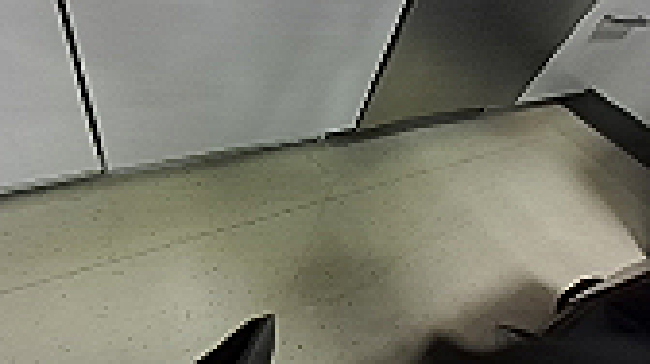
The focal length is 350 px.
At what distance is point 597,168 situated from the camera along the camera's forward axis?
1178mm

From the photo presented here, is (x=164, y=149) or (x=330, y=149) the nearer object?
(x=164, y=149)

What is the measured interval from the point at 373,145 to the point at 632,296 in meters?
0.622

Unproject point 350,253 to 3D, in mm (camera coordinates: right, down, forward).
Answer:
(49, 139, 684)

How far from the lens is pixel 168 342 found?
0.514 metres

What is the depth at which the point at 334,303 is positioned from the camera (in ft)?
1.987

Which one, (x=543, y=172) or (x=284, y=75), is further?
(x=543, y=172)

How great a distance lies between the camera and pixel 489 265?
29.96 inches

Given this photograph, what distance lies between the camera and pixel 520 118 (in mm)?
1291

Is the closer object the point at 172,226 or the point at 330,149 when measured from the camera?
the point at 172,226

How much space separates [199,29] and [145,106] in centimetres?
13.7

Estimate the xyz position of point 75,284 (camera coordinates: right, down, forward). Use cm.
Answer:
(-38.2, 15.7, 53.6)

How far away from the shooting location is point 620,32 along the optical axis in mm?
1116

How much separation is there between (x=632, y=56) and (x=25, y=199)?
1815 mm

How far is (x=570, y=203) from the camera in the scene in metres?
0.999

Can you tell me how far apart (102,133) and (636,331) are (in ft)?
2.377

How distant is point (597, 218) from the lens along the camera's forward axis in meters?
0.985
